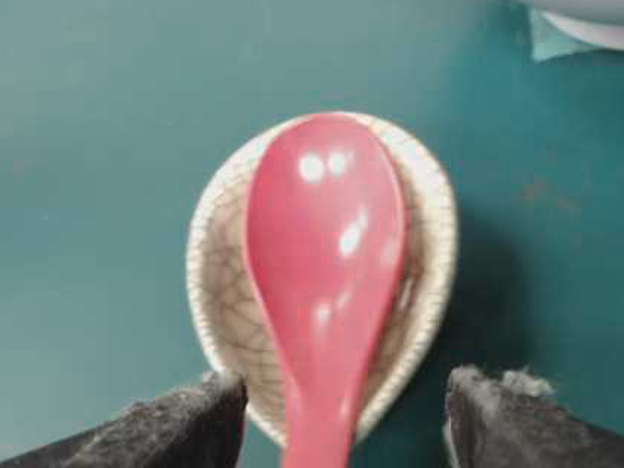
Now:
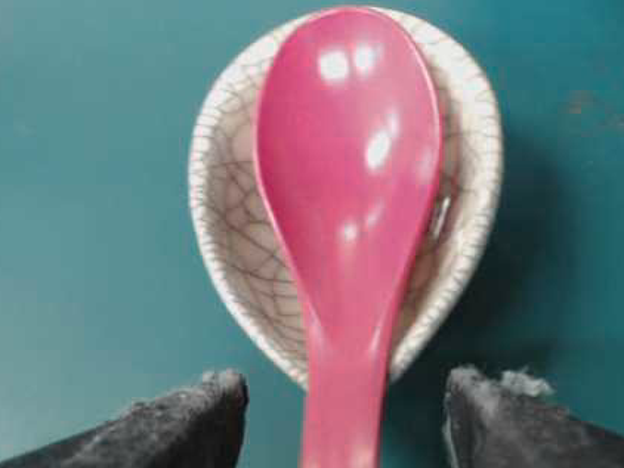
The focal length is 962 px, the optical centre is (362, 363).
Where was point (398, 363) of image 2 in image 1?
[364, 424]
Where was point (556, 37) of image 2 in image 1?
[517, 131]
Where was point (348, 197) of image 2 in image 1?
[324, 278]
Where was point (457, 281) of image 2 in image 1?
[416, 352]
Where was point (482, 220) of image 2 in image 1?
[438, 299]
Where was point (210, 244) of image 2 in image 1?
[204, 321]
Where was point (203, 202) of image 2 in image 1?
[198, 285]
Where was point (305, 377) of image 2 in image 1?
[283, 437]
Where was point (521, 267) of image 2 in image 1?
[482, 337]
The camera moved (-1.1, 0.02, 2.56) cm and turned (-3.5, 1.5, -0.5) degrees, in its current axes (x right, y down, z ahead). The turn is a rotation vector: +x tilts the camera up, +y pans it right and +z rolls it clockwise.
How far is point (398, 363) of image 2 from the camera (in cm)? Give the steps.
Same point in image 1: (364, 424)
Lens distortion: small
With the camera's turn undone = (364, 424) rotated by (3.5, -1.5, 0.5) degrees = (339, 365)
Parallax in x = 339 - 398 = -59 px
Pixels from centre = 339 - 362 = -23 px
Depth = (focal length · move right - pixels from centre · move ahead) / parallax = (962 · (-1.1) - (-23) · 2.56) / (-59) = (-1058.2 - (-58.88)) / (-59) = -999.32 / (-59) = 16.9 cm
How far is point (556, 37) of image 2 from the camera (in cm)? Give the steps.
Same point in image 1: (517, 131)
Lens distortion: small
With the camera's turn undone = (517, 131) rotated by (3.5, -1.5, 0.5) degrees = (496, 70)
Parallax in x = 496 - 556 = -60 px
Pixels from centre = 496 - 362 = 134 px
Depth = (focal length · move right - pixels from centre · move ahead) / parallax = (962 · (-1.1) - 134 · 2.56) / (-60) = (-1058.2 - 343.04) / (-60) = -1401.24 / (-60) = 23.4 cm
